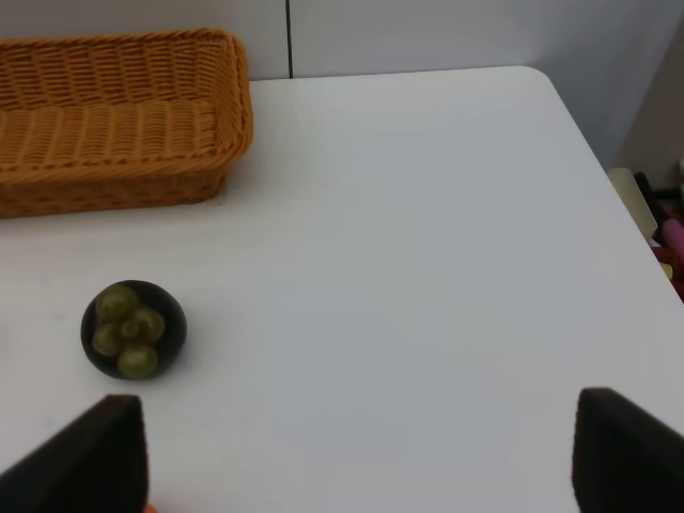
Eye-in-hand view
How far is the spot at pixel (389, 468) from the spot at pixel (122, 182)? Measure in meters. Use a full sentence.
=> Going straight from the spot at pixel (389, 468) to the spot at pixel (122, 182) covers 0.29 m.
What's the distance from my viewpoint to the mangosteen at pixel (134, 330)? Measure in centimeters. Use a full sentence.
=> The estimated depth of the mangosteen at pixel (134, 330) from the camera is 39 cm.
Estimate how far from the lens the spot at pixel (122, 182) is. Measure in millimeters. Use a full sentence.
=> Seen from the camera, the spot at pixel (122, 182) lies at a depth of 492 mm.
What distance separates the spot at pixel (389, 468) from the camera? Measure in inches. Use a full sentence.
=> Looking through the camera, the spot at pixel (389, 468) is about 15 in away.
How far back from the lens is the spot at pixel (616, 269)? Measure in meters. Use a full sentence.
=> From the viewpoint of this photo, the spot at pixel (616, 269) is 0.50 m away.
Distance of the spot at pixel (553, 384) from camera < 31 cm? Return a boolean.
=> False
